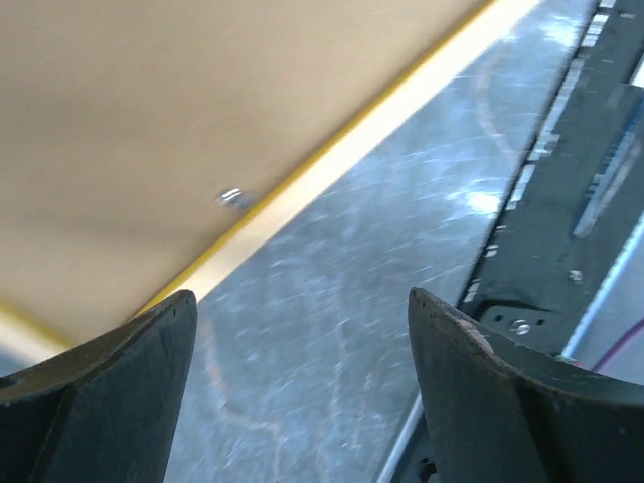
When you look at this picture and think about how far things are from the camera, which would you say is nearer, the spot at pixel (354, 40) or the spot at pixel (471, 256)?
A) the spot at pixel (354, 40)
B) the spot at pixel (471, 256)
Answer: A
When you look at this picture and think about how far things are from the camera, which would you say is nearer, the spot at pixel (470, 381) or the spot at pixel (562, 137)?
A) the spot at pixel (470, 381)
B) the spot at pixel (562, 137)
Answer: A
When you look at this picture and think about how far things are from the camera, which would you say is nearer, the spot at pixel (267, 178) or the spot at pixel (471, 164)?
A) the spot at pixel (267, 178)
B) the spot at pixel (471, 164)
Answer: A
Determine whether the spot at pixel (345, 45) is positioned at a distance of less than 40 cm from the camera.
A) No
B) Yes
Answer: B
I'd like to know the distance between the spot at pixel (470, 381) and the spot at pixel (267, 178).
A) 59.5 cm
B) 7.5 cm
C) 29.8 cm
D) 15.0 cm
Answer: D
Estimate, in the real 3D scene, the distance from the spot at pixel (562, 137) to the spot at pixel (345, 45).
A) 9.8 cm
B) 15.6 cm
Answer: B
